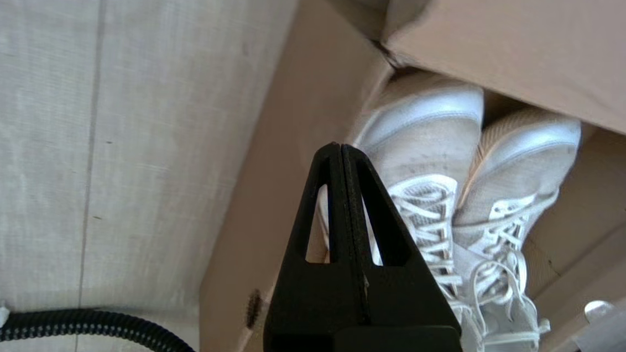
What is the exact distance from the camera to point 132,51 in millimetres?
231

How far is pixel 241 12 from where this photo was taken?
0.766 feet

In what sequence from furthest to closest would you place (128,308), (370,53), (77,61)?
(128,308) > (77,61) > (370,53)

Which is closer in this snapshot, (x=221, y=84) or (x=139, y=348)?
(x=221, y=84)

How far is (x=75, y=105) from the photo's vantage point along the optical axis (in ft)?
0.79

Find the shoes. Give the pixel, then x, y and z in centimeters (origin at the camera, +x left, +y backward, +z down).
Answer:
[452,188], at (-9.0, -23.6, 0.8)

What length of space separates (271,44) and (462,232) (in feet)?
0.64

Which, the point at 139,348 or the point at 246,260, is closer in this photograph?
the point at 246,260

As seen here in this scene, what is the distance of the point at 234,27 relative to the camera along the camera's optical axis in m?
0.24

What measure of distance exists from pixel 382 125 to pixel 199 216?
7.69 inches

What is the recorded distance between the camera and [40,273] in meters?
0.31

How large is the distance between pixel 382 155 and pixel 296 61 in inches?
2.93

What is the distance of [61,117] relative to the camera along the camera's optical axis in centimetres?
24.1

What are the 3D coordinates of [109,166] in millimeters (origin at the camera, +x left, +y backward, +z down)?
(157, -273, -7)

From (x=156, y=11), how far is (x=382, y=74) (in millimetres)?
166

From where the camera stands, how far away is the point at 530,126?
23.4 centimetres

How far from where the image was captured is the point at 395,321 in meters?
0.08

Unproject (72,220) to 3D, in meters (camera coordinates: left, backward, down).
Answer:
(0.198, -0.292, 0.037)
